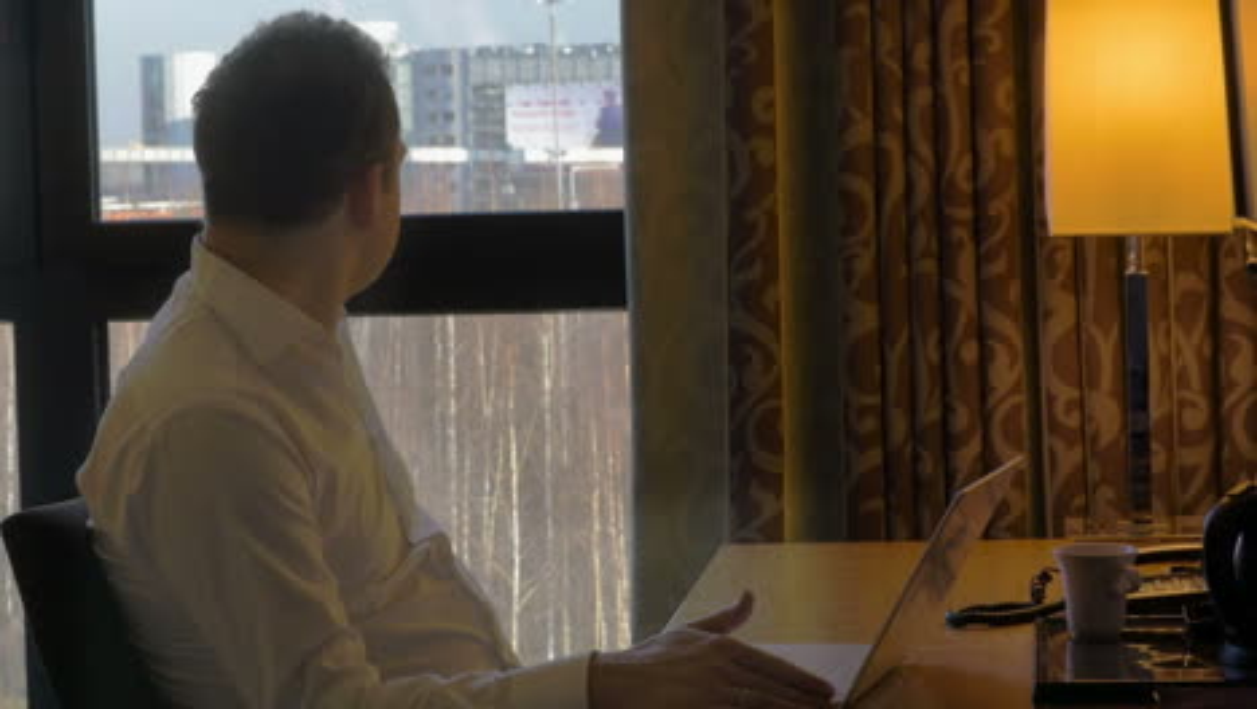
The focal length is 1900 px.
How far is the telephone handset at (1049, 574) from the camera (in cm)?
193.8
